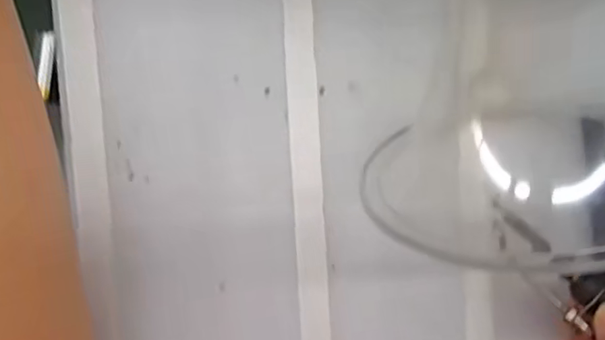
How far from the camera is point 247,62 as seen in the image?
359 mm

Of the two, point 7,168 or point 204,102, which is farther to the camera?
point 204,102

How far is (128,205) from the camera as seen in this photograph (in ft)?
1.15

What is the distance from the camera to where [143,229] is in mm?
350

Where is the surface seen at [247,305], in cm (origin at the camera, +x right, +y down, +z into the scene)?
(-3.5, 8.9, 34.8)

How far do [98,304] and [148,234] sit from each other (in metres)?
0.05

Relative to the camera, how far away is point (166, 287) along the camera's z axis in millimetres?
348

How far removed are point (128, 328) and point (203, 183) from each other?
101 mm

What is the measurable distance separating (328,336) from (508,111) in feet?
0.62

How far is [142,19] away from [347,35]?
0.13 metres

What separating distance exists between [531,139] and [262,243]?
0.617 feet

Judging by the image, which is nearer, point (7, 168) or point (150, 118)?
point (7, 168)

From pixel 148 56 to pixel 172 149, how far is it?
5.9 cm

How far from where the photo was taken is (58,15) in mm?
359

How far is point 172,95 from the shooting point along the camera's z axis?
1.179ft

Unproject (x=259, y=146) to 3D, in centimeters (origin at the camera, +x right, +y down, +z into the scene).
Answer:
(-2.6, -1.4, 35.4)

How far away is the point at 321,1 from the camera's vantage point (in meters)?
0.36

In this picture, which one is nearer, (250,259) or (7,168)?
(7,168)

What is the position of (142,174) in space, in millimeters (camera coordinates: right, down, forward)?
(-98, 5, 355)

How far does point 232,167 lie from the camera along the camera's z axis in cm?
35.6

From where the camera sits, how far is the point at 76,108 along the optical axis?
35.6 cm
